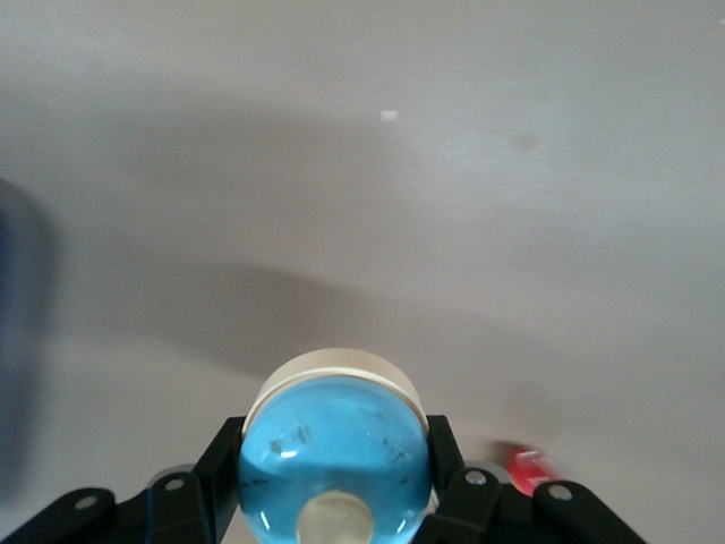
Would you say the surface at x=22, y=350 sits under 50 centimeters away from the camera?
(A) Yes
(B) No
(A) Yes
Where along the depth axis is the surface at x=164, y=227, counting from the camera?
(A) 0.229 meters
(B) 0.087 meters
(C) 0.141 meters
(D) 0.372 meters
(A) 0.229 meters
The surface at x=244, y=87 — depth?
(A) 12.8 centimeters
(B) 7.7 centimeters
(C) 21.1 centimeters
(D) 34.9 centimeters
(C) 21.1 centimeters
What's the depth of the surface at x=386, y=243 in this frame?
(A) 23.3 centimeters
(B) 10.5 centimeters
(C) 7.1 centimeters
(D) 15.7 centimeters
(A) 23.3 centimeters
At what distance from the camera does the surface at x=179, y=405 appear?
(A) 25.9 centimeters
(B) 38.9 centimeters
(A) 25.9 centimeters
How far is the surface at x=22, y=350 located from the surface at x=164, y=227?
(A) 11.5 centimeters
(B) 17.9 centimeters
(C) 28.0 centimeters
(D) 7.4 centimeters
(A) 11.5 centimeters
